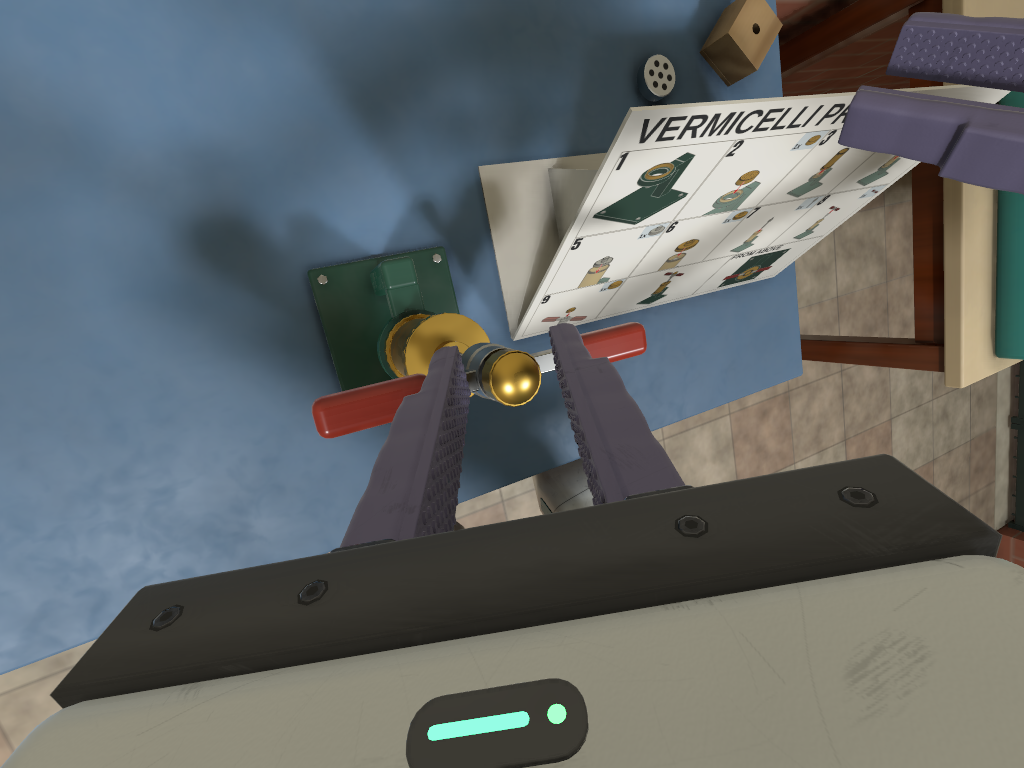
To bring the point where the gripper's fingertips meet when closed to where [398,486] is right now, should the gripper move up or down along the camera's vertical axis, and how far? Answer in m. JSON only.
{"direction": "down", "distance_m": 0.035}

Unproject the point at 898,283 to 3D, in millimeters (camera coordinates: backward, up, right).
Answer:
(-1967, 418, 1609)

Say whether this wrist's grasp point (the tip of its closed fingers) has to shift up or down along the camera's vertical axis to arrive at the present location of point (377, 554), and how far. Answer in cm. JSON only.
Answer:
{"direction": "down", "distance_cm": 3.8}

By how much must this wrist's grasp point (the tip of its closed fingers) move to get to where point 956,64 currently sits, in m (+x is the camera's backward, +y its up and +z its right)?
(-0.009, 0.136, 0.206)

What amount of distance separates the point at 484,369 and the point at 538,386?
1.00 inches

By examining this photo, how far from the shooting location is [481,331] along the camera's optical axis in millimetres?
317

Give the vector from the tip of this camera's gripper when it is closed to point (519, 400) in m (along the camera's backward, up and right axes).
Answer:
(0.002, -0.017, 0.005)

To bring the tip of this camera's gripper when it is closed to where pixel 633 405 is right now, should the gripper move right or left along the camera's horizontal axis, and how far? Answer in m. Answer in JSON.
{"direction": "right", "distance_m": 0.034}

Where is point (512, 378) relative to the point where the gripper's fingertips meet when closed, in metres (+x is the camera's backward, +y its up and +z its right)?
(0.006, -0.008, 0.002)

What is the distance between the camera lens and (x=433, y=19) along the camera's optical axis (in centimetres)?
47.7

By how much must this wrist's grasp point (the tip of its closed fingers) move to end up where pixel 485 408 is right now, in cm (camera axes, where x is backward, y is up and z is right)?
(-34.4, -3.9, -2.9)

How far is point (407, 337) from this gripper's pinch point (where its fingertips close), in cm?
12.2

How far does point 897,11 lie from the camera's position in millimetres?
775

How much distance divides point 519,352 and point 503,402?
0.91 inches

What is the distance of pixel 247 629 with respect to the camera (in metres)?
0.069

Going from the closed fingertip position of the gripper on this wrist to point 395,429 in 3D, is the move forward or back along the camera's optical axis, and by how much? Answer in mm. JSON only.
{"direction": "back", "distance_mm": 66}

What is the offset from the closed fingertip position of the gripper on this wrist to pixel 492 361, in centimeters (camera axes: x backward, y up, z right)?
(0.1, 0.0, -0.7)

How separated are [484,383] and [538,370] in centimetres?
2.5

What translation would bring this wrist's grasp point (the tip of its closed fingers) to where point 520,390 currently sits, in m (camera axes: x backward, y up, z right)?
(0.004, -0.013, 0.005)

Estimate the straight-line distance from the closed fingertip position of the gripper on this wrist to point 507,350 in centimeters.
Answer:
0.5
